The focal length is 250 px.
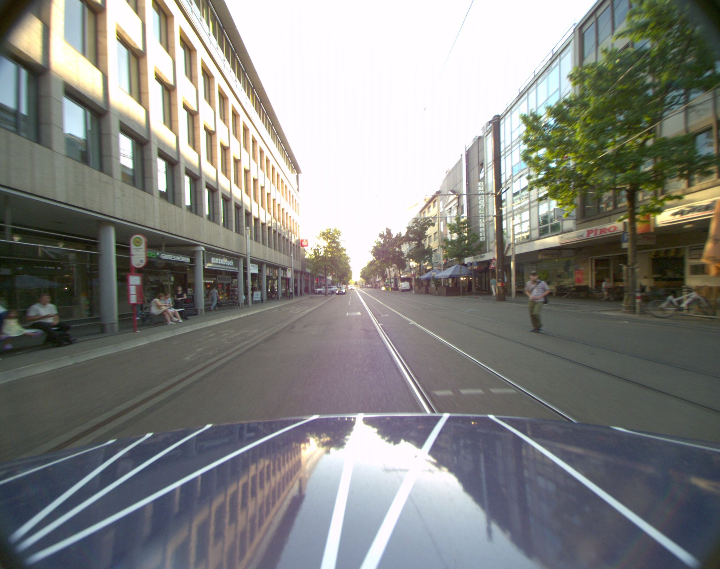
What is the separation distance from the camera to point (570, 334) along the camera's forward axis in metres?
7.41

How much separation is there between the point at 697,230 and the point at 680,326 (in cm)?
631

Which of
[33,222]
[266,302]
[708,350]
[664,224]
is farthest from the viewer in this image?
[266,302]

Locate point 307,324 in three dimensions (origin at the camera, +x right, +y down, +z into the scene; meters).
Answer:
(-2.46, 1.66, 11.43)

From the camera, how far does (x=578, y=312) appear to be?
11.3m

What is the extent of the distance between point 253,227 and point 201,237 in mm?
7455

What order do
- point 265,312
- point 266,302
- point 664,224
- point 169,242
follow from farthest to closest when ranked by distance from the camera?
point 266,302, point 265,312, point 169,242, point 664,224

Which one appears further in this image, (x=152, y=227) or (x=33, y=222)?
(x=152, y=227)

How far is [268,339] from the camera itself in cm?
842

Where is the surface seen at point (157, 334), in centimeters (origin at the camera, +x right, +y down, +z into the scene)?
(-709, 162, 878)

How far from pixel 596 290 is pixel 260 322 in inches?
717

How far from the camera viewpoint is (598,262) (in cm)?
1571

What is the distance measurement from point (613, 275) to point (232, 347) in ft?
69.0

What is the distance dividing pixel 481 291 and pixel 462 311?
58.5ft

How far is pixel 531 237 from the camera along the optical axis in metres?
20.9

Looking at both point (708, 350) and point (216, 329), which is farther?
point (216, 329)

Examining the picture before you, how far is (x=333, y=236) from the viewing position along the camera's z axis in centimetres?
4049

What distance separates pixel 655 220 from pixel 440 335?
1020 centimetres

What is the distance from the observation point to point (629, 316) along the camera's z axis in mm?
9549

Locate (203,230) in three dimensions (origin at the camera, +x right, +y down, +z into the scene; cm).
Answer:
(-854, -306, 1366)

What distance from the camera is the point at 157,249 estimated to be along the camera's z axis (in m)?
13.8

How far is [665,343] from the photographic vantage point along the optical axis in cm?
610
